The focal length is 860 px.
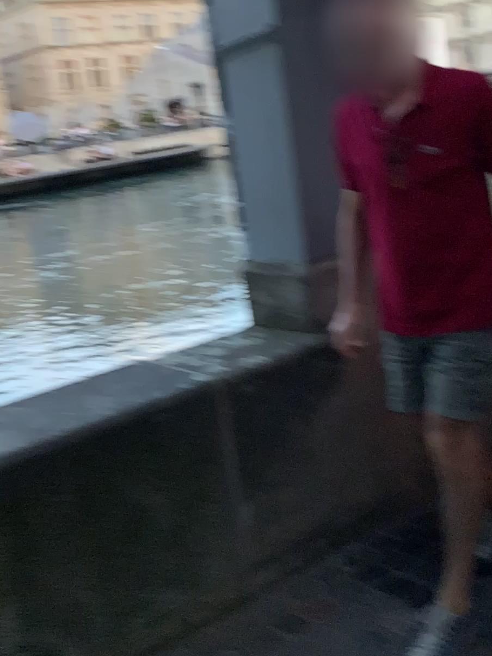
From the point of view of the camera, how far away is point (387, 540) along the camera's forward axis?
2.84m

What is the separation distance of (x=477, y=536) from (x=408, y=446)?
38 cm

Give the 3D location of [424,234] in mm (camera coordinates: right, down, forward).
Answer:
(438, -231, 2138)

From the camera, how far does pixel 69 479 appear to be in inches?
87.8

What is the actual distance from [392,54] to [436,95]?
146 mm

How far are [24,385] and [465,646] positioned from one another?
1387 mm

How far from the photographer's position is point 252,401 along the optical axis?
8.53 ft

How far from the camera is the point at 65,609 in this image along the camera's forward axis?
226 centimetres

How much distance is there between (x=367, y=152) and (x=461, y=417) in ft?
2.30

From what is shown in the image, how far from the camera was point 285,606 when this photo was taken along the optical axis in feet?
8.41

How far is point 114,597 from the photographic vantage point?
2.35 metres

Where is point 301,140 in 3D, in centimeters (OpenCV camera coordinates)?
(18, -60, 276)

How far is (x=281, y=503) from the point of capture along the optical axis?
2.72 meters

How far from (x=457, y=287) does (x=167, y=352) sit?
964 mm

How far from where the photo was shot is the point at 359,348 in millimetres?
2827

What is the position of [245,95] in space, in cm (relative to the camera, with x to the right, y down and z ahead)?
(0, -75, 273)

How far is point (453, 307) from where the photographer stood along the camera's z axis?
219 cm

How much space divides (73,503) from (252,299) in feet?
3.35
